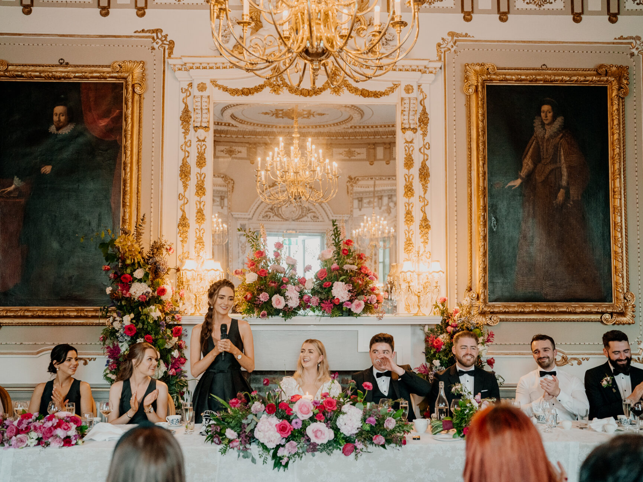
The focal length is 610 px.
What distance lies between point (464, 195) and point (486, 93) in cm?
114

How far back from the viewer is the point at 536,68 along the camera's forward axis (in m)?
6.75

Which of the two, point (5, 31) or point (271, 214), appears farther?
point (271, 214)

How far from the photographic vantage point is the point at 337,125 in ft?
25.1

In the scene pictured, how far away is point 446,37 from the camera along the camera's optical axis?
266 inches

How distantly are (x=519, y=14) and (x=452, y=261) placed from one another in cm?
285

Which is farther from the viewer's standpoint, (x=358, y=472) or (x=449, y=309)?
(x=449, y=309)

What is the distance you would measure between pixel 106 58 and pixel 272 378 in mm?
3877

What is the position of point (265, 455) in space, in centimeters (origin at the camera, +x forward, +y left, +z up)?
(346, 32, -122)

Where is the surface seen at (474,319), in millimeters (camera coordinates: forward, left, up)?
(6488, -1614, -833)

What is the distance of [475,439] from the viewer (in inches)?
75.1

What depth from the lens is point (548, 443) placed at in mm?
3704

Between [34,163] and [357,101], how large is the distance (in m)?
3.53

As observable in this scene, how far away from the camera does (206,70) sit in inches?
258

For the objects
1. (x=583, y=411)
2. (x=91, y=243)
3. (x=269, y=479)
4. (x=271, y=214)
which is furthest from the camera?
(x=271, y=214)

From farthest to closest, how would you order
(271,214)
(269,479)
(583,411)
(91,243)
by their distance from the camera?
(271,214)
(91,243)
(583,411)
(269,479)

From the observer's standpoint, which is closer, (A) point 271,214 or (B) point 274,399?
(B) point 274,399

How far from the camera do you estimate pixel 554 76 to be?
6.71m

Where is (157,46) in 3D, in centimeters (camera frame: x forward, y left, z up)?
(664, 179, 212)

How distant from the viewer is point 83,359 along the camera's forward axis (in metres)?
6.28

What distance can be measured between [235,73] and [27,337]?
3.54 metres

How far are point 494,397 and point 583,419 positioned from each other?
680 millimetres

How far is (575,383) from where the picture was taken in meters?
5.54
